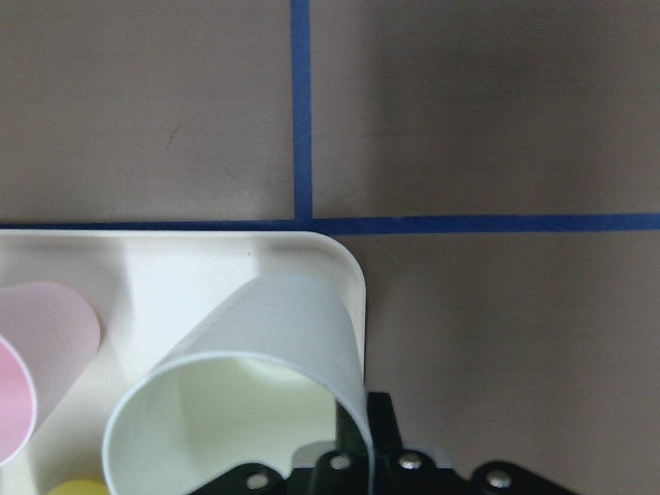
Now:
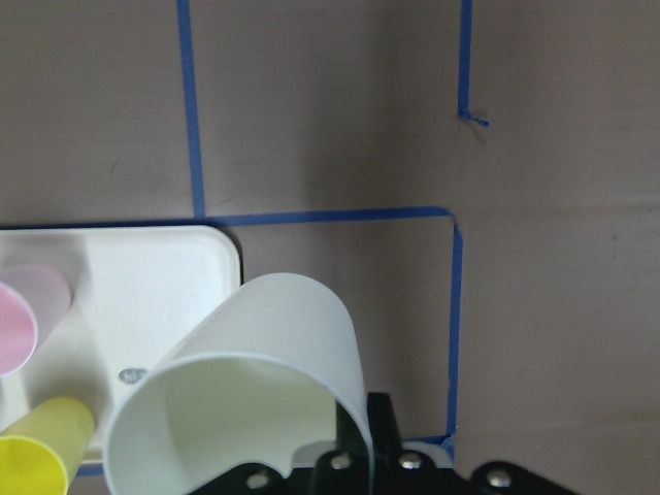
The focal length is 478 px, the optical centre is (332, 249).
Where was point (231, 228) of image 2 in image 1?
[347, 238]
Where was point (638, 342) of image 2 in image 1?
out of view
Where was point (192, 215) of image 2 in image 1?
[291, 217]
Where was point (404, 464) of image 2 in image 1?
on the gripper
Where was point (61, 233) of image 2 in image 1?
[86, 236]
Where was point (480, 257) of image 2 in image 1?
out of view
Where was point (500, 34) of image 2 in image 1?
out of view
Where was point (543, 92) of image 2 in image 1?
out of view
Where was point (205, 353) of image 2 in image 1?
moved
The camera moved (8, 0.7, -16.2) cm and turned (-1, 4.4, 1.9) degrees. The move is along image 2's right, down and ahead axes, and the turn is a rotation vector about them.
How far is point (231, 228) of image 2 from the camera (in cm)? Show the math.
Match in image 1: (347, 238)
Lens distortion: small
Without the rotation = (347, 238) rotated by (1, -4.4, -1.9) degrees = (310, 230)
Parallax in x = 310 − 231 = 79 px
Pixels from centre = 310 − 332 = -22 px
Depth = (focal length × move right − pixels from centre × move ahead) ÷ parallax = (478 × 8 − (-22) × (-16.2)) ÷ 79 = (3824 − 356.4) ÷ 79 = 3467.6 ÷ 79 = 43.9 cm
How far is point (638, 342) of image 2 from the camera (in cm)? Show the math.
Match in image 1: out of view, so can't triangulate
Depth ≈ 50.2 cm
